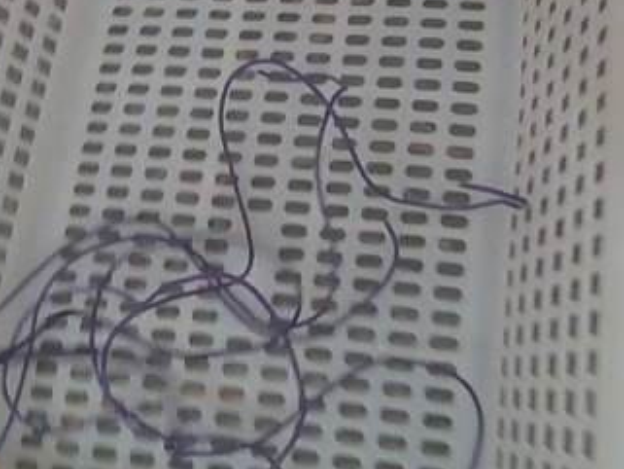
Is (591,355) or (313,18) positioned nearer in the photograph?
(591,355)

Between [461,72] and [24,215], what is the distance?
0.625ft

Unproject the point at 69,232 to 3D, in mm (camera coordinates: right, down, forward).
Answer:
(-102, -1, 323)

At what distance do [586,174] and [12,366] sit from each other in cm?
23.3

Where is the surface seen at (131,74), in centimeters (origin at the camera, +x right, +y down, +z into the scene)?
(-8.0, -7.1, 33.5)

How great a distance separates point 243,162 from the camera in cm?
31.7

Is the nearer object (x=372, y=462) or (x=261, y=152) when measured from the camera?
(x=372, y=462)

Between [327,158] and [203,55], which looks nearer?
[327,158]

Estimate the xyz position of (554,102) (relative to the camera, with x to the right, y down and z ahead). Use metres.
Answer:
(0.081, -0.044, 0.250)

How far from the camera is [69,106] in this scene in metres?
0.33

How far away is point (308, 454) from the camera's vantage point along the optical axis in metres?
0.29

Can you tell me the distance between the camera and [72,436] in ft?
1.00

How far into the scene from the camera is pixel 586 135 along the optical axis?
0.721 ft

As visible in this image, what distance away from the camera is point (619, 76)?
0.20m

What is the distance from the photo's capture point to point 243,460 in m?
0.29

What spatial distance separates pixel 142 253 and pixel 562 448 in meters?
0.18

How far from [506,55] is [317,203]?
9.7cm

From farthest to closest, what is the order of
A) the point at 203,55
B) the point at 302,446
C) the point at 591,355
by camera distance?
the point at 203,55 → the point at 302,446 → the point at 591,355

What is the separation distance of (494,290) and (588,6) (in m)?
0.11

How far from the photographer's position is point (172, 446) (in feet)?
0.98

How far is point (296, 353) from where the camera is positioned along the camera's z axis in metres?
0.30

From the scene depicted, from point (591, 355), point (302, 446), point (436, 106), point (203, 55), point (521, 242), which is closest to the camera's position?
point (591, 355)

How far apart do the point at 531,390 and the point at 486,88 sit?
0.411ft
